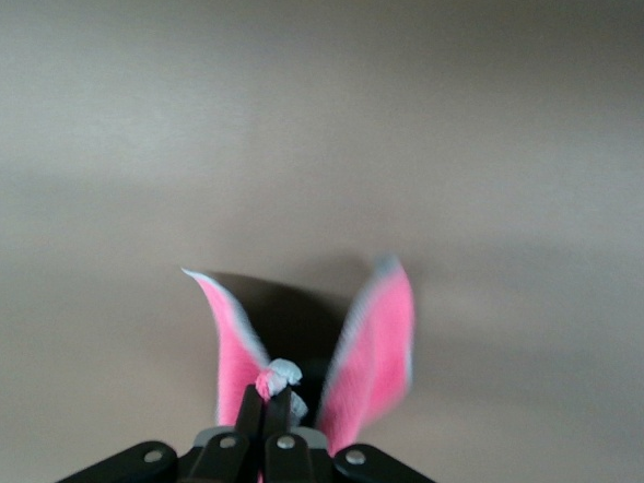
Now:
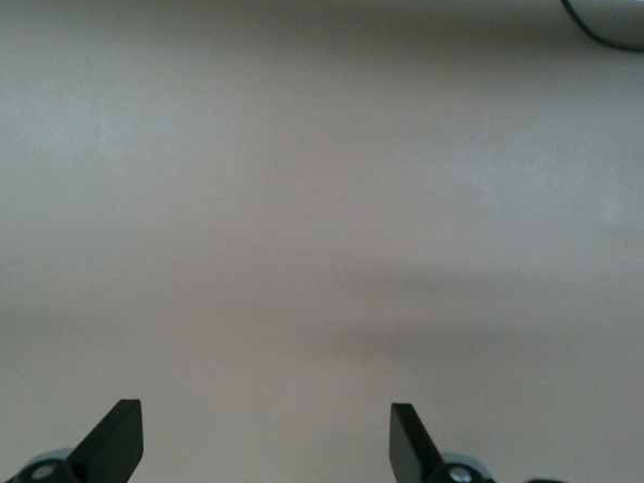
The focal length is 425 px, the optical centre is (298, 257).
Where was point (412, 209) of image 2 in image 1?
[477, 338]
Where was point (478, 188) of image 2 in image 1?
[608, 316]
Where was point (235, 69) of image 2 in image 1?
[190, 75]
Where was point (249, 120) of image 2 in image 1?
[208, 163]
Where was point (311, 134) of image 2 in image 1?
[308, 195]
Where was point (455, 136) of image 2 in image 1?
[576, 218]
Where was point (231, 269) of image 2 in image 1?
[166, 392]
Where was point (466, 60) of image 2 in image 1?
[620, 77]
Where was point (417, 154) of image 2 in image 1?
[497, 245]
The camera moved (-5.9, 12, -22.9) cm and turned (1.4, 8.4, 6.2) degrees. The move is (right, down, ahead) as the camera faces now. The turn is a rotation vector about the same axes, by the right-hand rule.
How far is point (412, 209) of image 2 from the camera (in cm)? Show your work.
Same point in image 1: (477, 338)
Lens distortion: small
Corrected for the turn = (477, 338) rotated by (-1.4, -8.4, -6.2) degrees = (416, 329)
Shift in y = 329 − 209 = 120 px
Pixels from centre = 329 − 257 = 72 px
Depth = (focal length × move down − pixels from centre × move ahead) ÷ shift = (425 × 12 − 72 × (-22.9)) ÷ 120 = (5100 − (-1648.8)) ÷ 120 = 6748.8 ÷ 120 = 56.2 cm
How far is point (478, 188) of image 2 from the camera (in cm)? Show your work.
Same point in image 1: (608, 316)
Lens distortion: small
Corrected for the turn = (608, 316) rotated by (-1.4, -8.4, -6.2) degrees = (526, 293)
Shift in y = 293 − 188 = 105 px
Pixels from centre = 293 − 257 = 36 px
Depth = (focal length × move down − pixels from centre × move ahead) ÷ shift = (425 × 12 − 36 × (-22.9)) ÷ 105 = (5100 − (-824.4)) ÷ 105 = 5924.4 ÷ 105 = 56.4 cm
